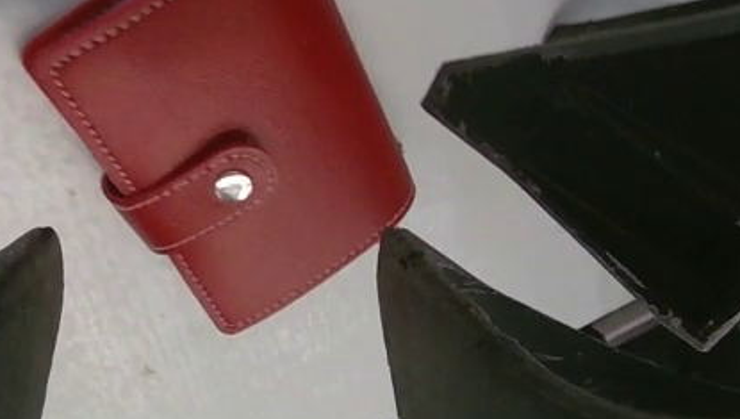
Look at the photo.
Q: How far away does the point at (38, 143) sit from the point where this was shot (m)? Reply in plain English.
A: Depth: 0.19 m.
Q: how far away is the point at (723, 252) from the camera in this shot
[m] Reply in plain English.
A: It's 0.16 m away.
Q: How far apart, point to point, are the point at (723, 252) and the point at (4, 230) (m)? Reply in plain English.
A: roughly 0.17 m
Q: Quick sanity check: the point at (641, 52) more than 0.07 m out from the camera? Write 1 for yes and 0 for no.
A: 1
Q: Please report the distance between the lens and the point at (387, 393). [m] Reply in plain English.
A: The depth is 0.32 m.
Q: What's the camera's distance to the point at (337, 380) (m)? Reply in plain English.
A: About 0.30 m.
